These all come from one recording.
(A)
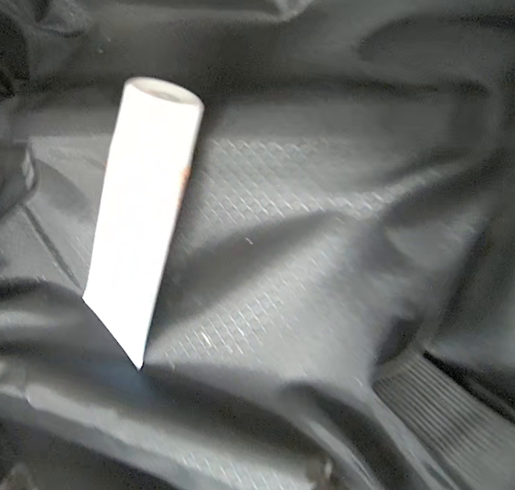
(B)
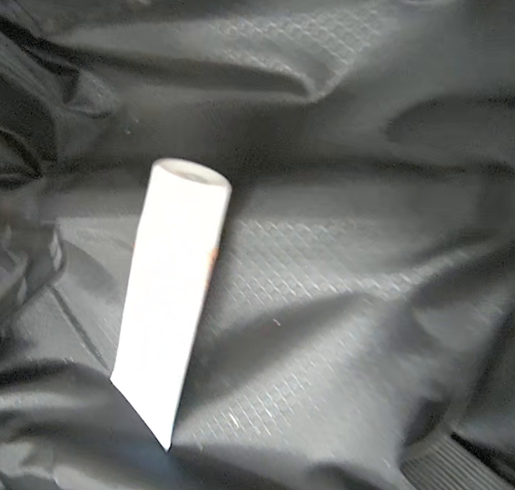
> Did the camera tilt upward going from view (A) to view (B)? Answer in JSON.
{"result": "yes"}
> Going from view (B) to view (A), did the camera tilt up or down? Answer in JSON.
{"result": "down"}
